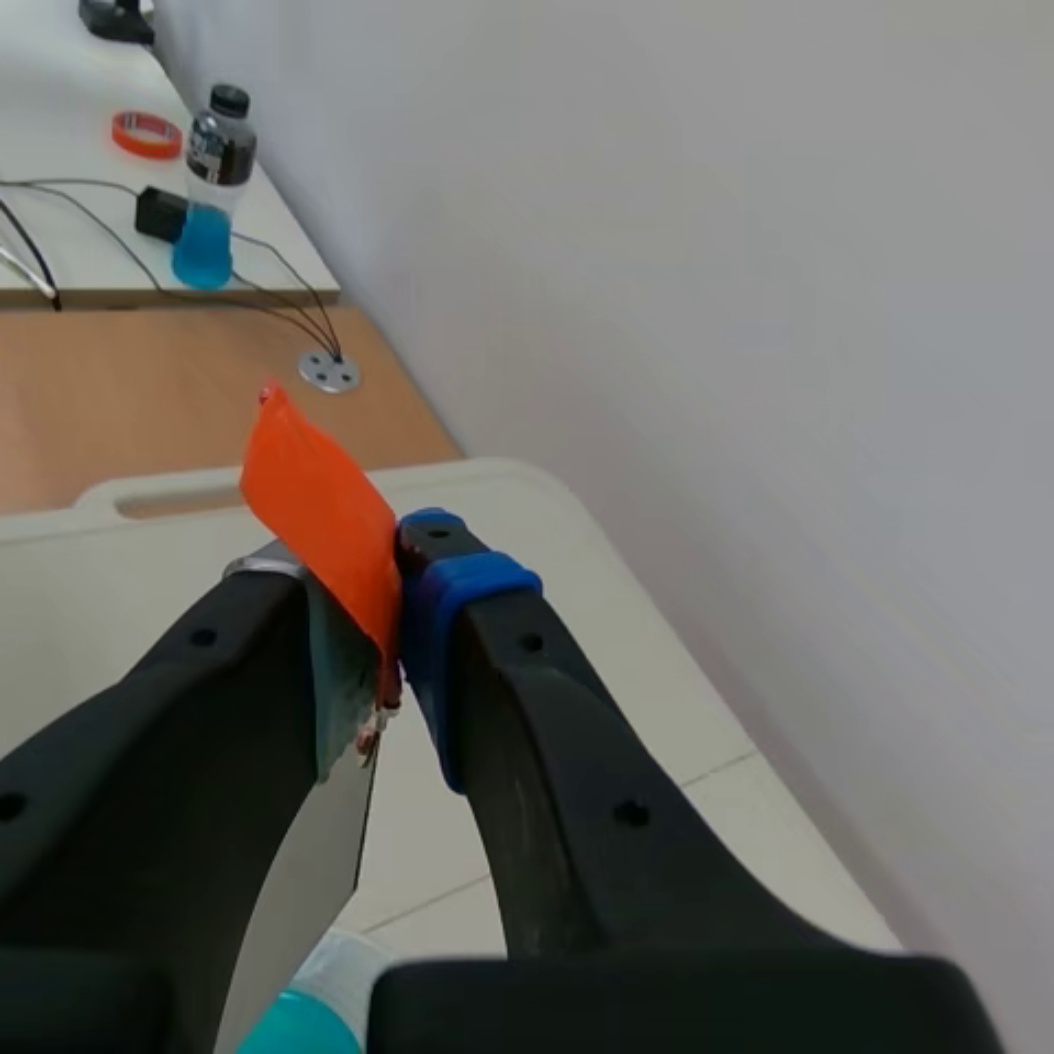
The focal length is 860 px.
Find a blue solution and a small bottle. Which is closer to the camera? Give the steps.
Blue solution: at (203, 262), depth ≈ 98.2 cm
Small bottle: at (222, 152), depth ≈ 87.9 cm
Depths: 87.9 < 98.2
Closer: small bottle
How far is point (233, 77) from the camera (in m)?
1.29
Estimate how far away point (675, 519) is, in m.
0.76
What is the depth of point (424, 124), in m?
0.94
